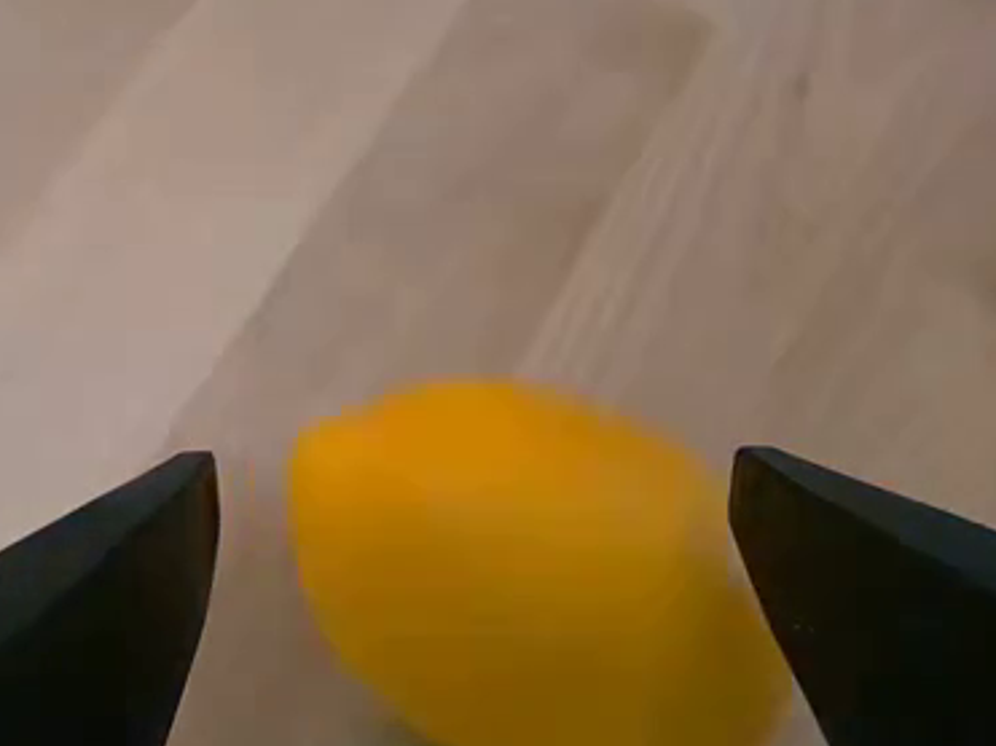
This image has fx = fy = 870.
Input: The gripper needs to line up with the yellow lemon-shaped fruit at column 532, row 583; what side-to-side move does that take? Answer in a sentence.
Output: Compared with the fingertips, the yellow lemon-shaped fruit at column 532, row 583 sits off to the side by 0.8 centimeters to the right.
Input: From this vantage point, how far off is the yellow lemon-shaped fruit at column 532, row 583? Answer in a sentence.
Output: Looking through the camera, the yellow lemon-shaped fruit at column 532, row 583 is about 11.1 centimeters away.
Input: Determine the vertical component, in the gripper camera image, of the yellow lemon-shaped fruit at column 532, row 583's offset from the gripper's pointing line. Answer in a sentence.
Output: In gripper coordinates, the vertical delta from the gripper's pointing axis to the yellow lemon-shaped fruit at column 532, row 583 is 1.1 centimeters down.
